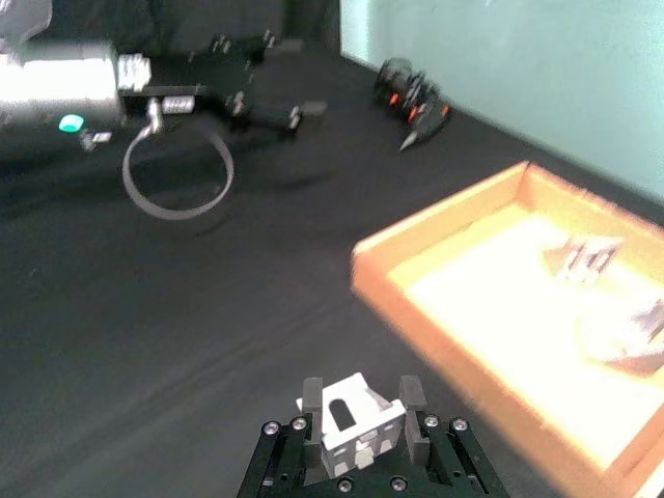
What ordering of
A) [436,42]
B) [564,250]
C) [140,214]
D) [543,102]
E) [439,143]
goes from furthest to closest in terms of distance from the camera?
[436,42] > [543,102] > [439,143] > [140,214] > [564,250]

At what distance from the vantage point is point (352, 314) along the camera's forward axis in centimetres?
29.2

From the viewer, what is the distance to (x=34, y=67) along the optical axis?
0.26 m

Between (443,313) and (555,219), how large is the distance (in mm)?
161

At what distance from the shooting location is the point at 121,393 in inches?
9.67

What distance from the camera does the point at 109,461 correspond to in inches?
8.57

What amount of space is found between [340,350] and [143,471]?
0.427 ft

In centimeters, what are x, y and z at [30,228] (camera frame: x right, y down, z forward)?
(-26.1, -1.9, 35.2)

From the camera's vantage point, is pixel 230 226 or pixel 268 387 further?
pixel 230 226

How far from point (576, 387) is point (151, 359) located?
269 millimetres

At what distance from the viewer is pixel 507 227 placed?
36.6 centimetres

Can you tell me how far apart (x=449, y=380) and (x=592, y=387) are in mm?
88

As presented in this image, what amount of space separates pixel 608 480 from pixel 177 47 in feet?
2.79

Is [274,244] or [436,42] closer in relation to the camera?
[274,244]

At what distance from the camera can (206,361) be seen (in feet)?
0.86

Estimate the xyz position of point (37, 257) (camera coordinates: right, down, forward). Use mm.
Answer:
(-237, 6, 327)

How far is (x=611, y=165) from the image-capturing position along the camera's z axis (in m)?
0.68

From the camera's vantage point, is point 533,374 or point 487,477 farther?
point 533,374

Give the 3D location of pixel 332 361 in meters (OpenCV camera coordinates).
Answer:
(0.001, 0.072, 0.264)

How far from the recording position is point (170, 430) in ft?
0.76

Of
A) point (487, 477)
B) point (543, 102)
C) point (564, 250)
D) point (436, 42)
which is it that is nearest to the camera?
point (487, 477)

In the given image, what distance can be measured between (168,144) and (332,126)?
0.636 feet

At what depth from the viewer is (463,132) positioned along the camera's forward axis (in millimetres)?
501
